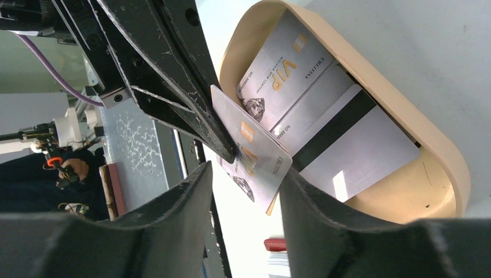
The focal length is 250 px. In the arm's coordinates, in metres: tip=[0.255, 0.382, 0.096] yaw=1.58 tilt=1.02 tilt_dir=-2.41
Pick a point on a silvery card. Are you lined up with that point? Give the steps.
Silvery card: at (292, 60)
Where the gripper would land if it went straight down: (301, 151)
Error right in the image ~ -0.009 m
Error up in the image ~ 0.066 m
Image right, in the arm's axes = (cos(yaw), sin(yaw)) = (cos(1.58), sin(1.58)) = (-0.009, 1.000)
Image up, in the arm's axes = (-sin(yaw), cos(yaw)) = (-1.000, -0.009)
Move = error right * image right + error up * image up = -0.009 * (-0.009, 1.000) + 0.066 * (-1.000, -0.009) = (-0.066, -0.010) m
Goal = tip + move = (0.255, 0.382) + (-0.066, -0.010) = (0.189, 0.372) m
Length of the move = sqrt((-0.066)**2 + (-0.010)**2) = 0.067 m
Lined up (within 0.02 m)? 0.067 >= 0.02, so no
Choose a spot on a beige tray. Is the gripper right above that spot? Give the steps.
Beige tray: at (423, 191)
Where the gripper would land if it went straight down: (301, 151)
Error right in the image ~ 0.076 m
Error up in the image ~ -0.016 m
Image right, in the arm's axes = (cos(yaw), sin(yaw)) = (cos(1.58), sin(1.58)) = (-0.009, 1.000)
Image up, in the arm's axes = (-sin(yaw), cos(yaw)) = (-1.000, -0.009)
Move = error right * image right + error up * image up = 0.076 * (-0.009, 1.000) + (-0.016) * (-1.000, -0.009) = (0.015, 0.076) m
Goal = tip + move = (0.255, 0.382) + (0.015, 0.076) = (0.270, 0.458) m
Length of the move = sqrt(0.015**2 + 0.076**2) = 0.077 m
Lined up (within 0.02 m)? 0.077 >= 0.02, so no
